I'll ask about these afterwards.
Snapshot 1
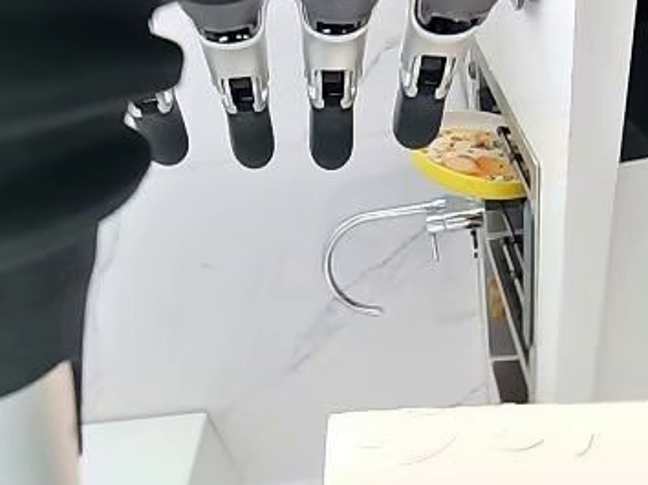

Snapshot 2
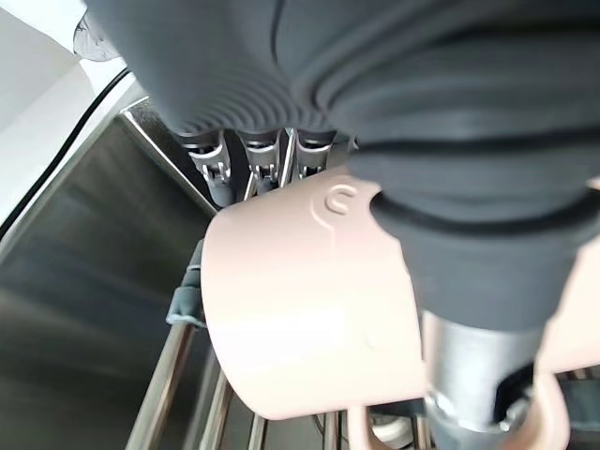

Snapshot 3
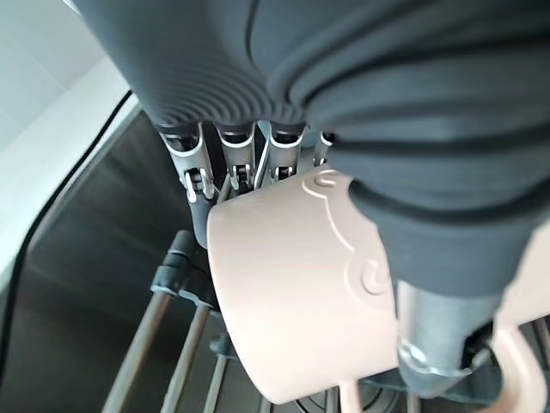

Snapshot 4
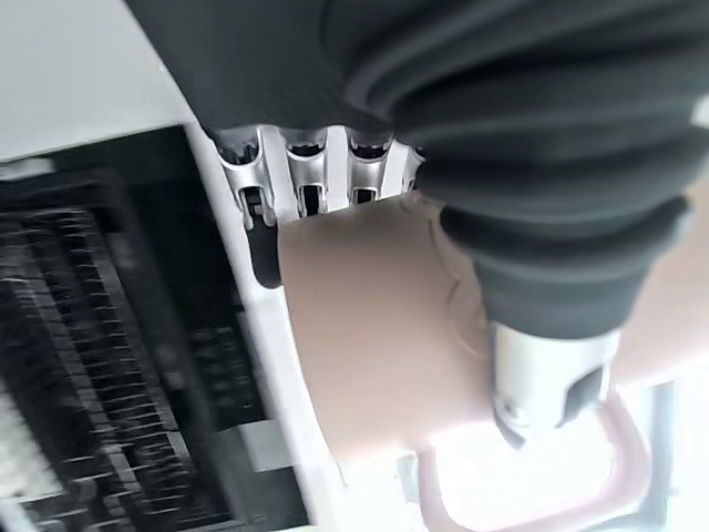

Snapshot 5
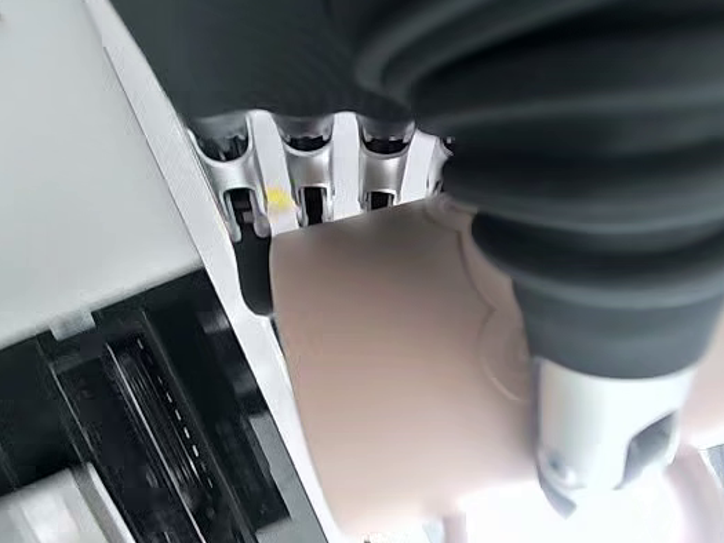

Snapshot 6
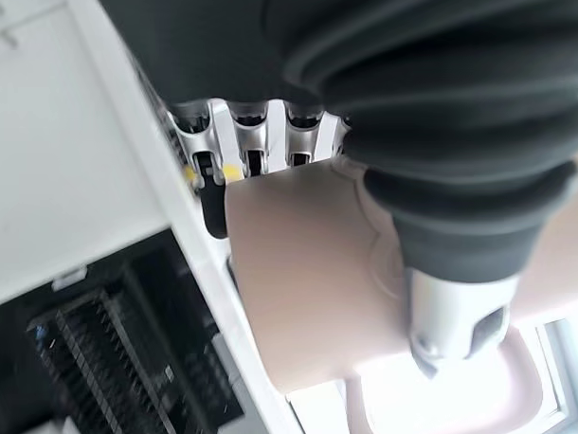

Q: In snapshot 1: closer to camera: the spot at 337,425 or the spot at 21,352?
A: spot at 21,352
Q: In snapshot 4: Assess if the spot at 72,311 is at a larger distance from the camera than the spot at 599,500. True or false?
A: true
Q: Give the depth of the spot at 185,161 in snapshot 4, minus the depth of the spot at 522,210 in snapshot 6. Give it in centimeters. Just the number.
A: 30.6
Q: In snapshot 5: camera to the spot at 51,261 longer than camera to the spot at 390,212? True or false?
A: true
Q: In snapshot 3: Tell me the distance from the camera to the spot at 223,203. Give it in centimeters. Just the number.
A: 12.3
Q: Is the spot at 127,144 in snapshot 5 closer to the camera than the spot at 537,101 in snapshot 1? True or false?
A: false
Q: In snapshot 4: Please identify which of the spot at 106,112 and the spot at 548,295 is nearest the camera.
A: spot at 548,295
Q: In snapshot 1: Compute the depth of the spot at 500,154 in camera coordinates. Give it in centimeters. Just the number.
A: 58.0
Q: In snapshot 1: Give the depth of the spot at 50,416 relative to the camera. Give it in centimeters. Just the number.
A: 6.8
